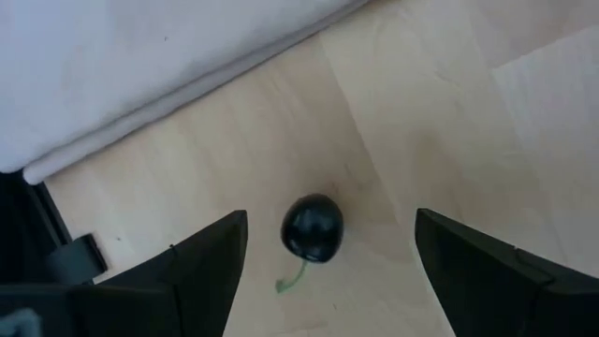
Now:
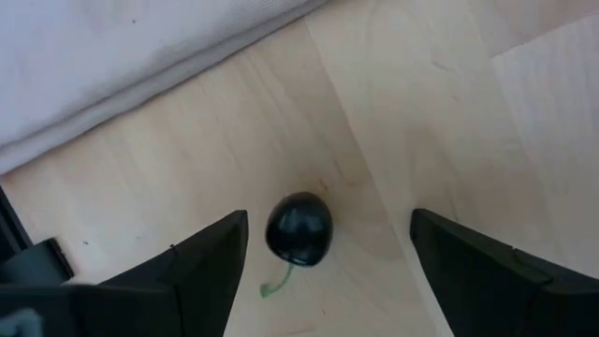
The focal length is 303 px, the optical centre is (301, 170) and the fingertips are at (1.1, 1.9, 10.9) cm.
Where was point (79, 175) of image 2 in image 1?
[116, 178]
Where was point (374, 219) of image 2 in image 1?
[382, 219]
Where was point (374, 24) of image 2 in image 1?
[382, 40]
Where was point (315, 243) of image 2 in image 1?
[326, 241]
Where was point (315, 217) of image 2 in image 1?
[328, 217]
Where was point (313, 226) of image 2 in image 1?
[325, 225]
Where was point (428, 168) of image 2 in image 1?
[432, 171]
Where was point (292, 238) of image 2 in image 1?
[305, 236]
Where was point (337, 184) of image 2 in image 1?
[347, 187]
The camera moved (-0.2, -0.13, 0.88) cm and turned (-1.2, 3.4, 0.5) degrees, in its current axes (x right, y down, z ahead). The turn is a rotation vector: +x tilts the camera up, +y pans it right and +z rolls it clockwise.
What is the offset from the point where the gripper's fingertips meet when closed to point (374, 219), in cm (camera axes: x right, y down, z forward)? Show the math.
In image 1: (382, 219)
Lens distortion: small, but the parallax is too slight for a reliable depth
Depth ≈ 10.6 cm
Right of the camera = (x - centre x) × depth / focal length = (374 - 301) × 10.6 / 303 = 2.6 cm
Down from the camera = (y - centre y) × depth / focal length = (219 - 170) × 10.6 / 303 = 1.7 cm
From the fingertips = (right, down, depth) - fingertips = (2.6, 1.7, 10.6) - (1.1, 1.9, 10.9) = (1.5, -0.2, -0.3) cm
Would the fingertips close on that exact spot? yes
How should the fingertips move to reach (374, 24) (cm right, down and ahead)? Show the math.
In image 1: (382, 40)
Lens distortion: small, but the parallax is too slight for a reliable depth
Depth ≈ 9.1 cm
Right of the camera = (x - centre x) × depth / focal length = (374 - 301) × 9.1 / 303 = 2.2 cm
Down from the camera = (y - centre y) × depth / focal length = (24 - 170) × 9.1 / 303 = -4.4 cm
From the fingertips = (right, down, depth) - fingertips = (2.2, -4.4, 9.1) - (1.1, 1.9, 10.9) = (1.1, -6.3, -1.8) cm
Would the fingertips close on that exact spot? no
